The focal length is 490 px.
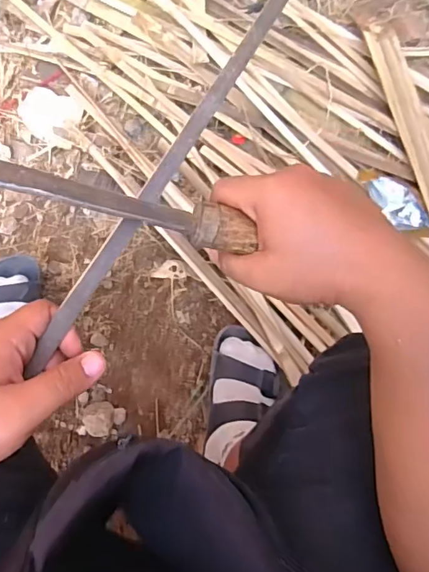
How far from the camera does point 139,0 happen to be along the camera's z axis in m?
0.836

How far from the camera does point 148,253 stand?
817 mm

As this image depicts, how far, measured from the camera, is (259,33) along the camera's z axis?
359 mm

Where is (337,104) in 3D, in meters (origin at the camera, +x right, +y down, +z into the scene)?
(0.194, -0.300, 0.828)

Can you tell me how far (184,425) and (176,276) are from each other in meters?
0.233

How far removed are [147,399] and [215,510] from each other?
446 millimetres

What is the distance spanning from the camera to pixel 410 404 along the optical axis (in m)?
0.298

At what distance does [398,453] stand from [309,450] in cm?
10.2

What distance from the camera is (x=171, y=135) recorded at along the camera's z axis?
2.711ft

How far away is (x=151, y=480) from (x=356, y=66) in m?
0.778

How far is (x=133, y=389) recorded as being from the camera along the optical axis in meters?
0.772

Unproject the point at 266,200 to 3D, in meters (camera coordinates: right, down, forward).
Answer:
(0.030, -0.055, 0.317)

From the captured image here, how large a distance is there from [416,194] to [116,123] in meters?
0.495

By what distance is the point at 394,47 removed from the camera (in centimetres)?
81.2

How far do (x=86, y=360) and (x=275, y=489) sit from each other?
0.638 ft

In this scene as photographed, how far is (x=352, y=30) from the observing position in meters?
0.862

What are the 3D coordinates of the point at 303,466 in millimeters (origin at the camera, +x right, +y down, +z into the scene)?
(64, 138, 398)

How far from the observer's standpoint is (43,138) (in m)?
0.801
